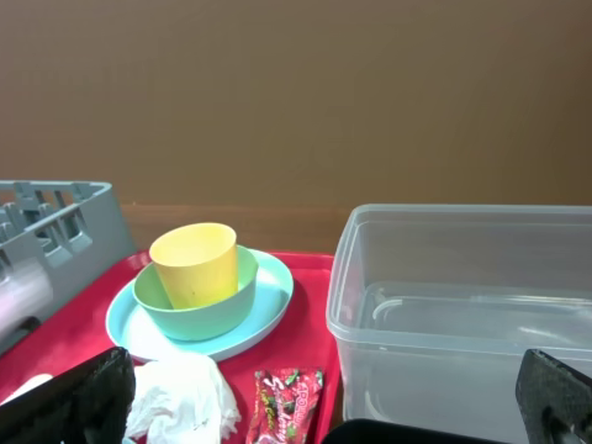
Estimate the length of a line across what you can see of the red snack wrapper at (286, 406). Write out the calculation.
Actual span ≈ 4.5 cm
Edges: (255, 402), (313, 411)
Span in the image = √((313 - 255)² + (411 - 402)²) = 59 px
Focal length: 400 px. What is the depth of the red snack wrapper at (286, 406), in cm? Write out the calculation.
Distance = focal length · actual span / span in the image = 400 · 4.5 / 59 = 30.5 cm
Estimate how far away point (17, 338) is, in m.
0.37
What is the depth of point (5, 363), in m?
0.35
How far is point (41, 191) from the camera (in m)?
0.52
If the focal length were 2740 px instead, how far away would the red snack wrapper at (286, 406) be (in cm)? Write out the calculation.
Distance = focal length · actual span / span in the image = 2740 · 4.5 / 59 = 209.0 cm
